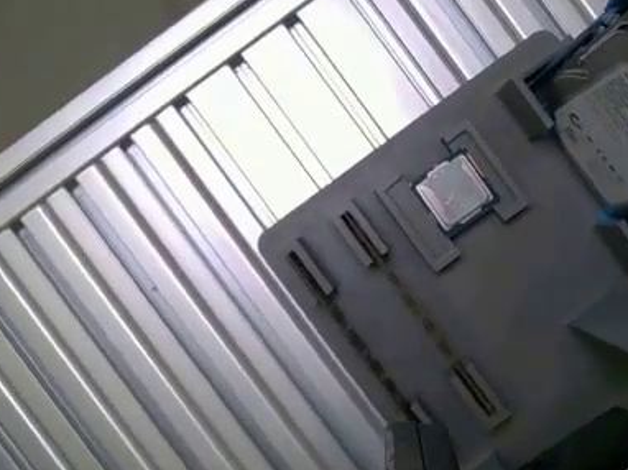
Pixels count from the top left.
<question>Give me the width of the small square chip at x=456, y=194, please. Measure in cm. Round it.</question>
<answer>3</answer>
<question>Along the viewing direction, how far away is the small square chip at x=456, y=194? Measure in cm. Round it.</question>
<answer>35</answer>
